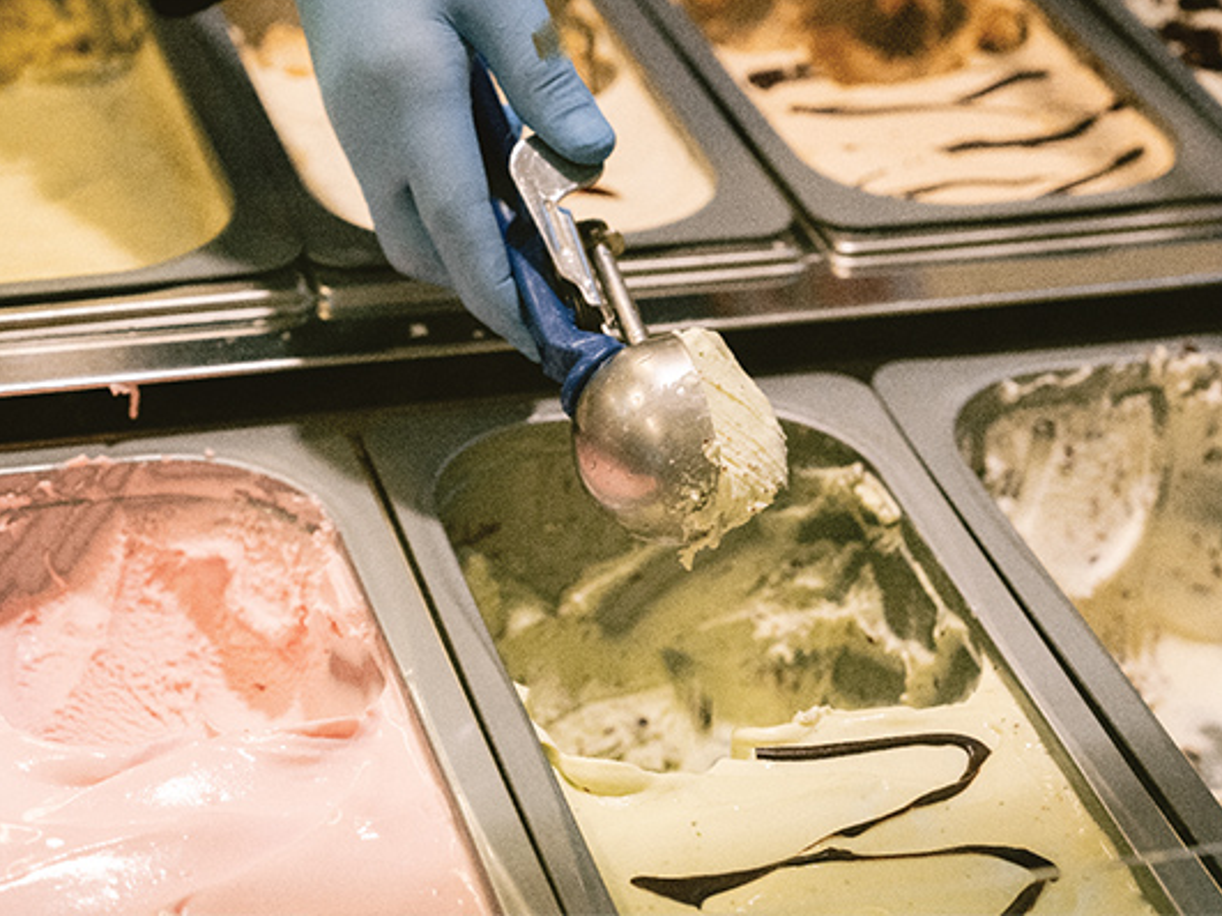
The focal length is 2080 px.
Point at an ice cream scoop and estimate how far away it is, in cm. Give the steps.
Location: (622, 371)
Opposite edges: (475, 67), (728, 528)
Apparent size = √((728 - 475)² + (528 - 67)²) = 526 px
Physical size ≈ 14.1 cm
Depth = focal length · physical size / apparent size = 2080 · 14.1 / 526 = 55.8 cm
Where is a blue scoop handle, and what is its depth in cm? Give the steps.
Location: (532, 254)
Opposite edges: (472, 60), (574, 406)
Apparent size = √((574 - 472)² + (406 - 60)²) = 361 px
Physical size ≈ 10.1 cm
Depth = focal length · physical size / apparent size = 2080 · 10.1 / 361 = 58.2 cm
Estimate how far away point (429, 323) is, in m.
0.661
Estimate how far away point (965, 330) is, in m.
0.722
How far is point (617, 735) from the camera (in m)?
0.666
